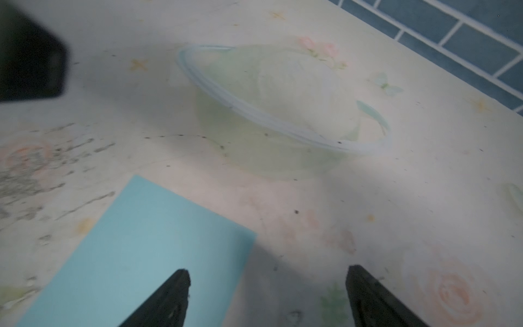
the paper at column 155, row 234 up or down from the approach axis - Down.
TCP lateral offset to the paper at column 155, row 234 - Left by 9 centimeters.
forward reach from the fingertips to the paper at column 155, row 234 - 5 centimeters.
